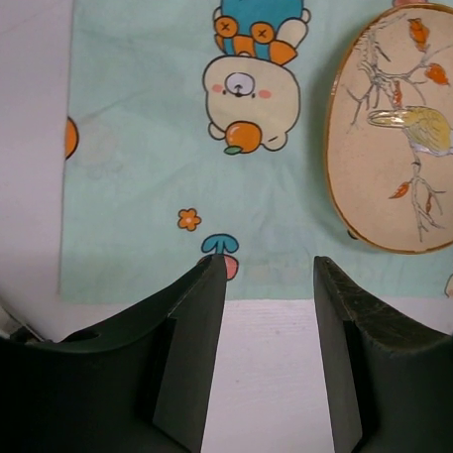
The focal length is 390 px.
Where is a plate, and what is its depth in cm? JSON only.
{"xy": [421, 133], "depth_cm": 32.8}
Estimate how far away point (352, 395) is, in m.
0.070
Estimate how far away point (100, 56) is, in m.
0.233
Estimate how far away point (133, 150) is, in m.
0.251
